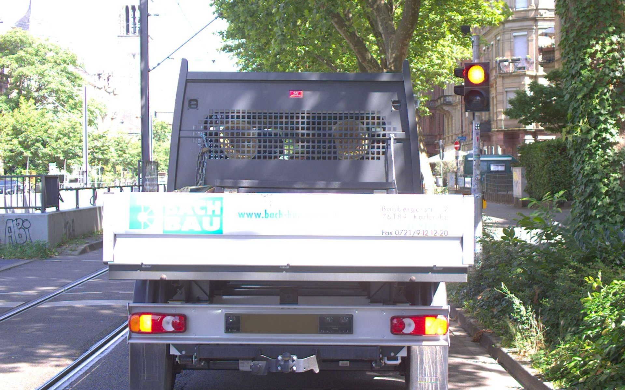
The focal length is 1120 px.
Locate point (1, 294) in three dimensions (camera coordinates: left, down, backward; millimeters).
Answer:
(3901, 1306, -14089)

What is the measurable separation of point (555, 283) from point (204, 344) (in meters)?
4.43

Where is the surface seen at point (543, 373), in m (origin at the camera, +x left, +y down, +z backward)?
(-1.68, 1.31, -8.07)

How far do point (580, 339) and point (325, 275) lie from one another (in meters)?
3.07

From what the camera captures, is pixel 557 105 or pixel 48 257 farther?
pixel 557 105

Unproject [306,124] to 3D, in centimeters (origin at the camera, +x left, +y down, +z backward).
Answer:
(3, -51, -862)

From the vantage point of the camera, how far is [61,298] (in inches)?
548

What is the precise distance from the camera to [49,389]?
26.4 ft

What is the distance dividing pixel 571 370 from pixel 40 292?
877cm

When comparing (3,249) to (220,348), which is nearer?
(220,348)

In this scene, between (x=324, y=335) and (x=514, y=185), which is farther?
(x=514, y=185)

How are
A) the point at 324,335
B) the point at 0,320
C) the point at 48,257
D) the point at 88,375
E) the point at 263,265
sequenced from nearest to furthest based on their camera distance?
the point at 263,265, the point at 324,335, the point at 88,375, the point at 0,320, the point at 48,257

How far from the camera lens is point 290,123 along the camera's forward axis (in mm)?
8599

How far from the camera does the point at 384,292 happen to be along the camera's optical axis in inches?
271

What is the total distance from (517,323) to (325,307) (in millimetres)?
3221

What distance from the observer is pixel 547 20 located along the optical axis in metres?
78.6

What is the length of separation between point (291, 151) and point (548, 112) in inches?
1290

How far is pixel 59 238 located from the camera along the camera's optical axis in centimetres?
2096

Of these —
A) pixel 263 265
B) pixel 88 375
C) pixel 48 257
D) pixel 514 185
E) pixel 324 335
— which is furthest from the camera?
pixel 514 185

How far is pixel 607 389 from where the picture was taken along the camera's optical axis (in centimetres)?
704

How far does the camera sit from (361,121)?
8588 millimetres

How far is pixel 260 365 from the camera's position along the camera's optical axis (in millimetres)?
7334

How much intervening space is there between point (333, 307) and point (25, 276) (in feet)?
33.5
